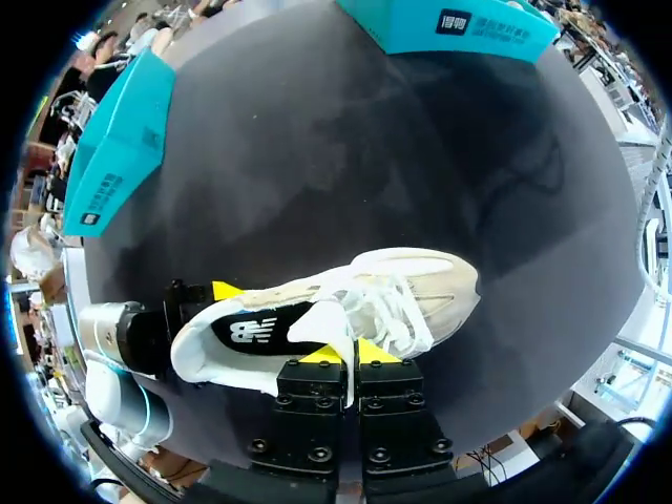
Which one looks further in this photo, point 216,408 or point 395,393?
point 216,408

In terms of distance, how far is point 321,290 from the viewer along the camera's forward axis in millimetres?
142

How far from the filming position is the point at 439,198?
0.734 feet

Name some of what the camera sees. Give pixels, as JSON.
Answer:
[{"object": "white tongue", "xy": [336, 320]}]

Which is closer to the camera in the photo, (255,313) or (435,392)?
(255,313)

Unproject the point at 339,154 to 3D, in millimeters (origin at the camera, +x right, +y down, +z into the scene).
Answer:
(-13, -118, 232)

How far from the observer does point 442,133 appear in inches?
8.70

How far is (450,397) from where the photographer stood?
22.5cm

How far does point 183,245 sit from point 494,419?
536 millimetres

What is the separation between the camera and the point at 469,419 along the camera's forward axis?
0.22 m

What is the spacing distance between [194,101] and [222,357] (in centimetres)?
42.7

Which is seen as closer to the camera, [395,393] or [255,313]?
[395,393]

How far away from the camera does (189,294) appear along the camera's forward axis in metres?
0.20

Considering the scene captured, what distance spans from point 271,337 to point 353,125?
0.25 m

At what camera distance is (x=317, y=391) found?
0.07m

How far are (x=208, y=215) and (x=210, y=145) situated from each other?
11.1 centimetres

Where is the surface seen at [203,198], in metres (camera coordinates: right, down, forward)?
(-0.204, -0.082, 0.248)

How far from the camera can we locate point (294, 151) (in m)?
0.24
